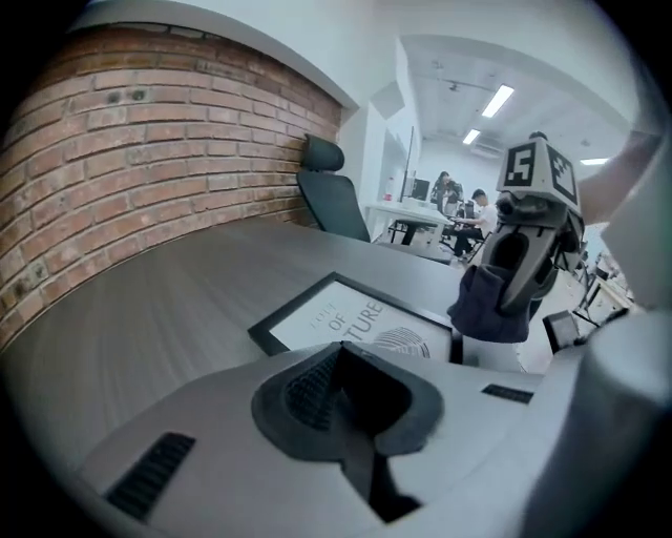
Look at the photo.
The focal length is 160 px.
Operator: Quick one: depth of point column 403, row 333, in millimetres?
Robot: around 166 millimeters
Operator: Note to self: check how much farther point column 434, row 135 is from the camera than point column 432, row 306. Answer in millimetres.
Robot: around 3236 millimeters
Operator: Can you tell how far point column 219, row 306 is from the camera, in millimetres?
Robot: around 180 millimeters
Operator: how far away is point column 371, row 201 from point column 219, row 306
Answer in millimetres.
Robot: around 1248 millimeters
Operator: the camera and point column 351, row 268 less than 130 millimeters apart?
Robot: no
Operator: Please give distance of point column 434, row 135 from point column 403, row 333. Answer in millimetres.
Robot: around 5814 millimeters
